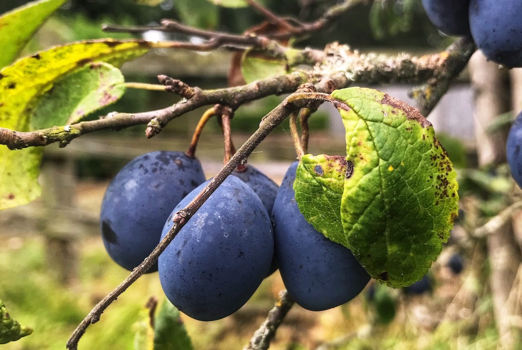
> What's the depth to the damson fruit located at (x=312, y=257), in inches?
4.3 in
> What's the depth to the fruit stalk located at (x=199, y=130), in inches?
5.5 in
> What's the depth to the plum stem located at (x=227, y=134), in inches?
4.9 in
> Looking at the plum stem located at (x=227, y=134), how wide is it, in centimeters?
0.2 cm
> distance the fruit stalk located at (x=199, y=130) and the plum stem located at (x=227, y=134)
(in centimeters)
1.8 cm
